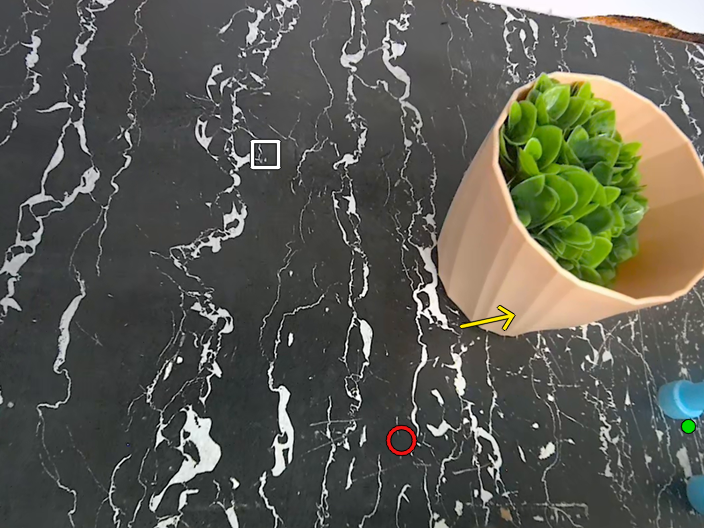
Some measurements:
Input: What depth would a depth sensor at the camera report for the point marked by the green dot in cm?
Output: 34.2 cm
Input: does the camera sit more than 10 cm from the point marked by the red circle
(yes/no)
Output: Yes
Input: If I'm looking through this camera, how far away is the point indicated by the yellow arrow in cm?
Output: 28.2 cm
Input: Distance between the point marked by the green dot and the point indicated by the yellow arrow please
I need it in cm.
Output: 18.8 cm
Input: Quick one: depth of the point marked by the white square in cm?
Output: 35.4 cm
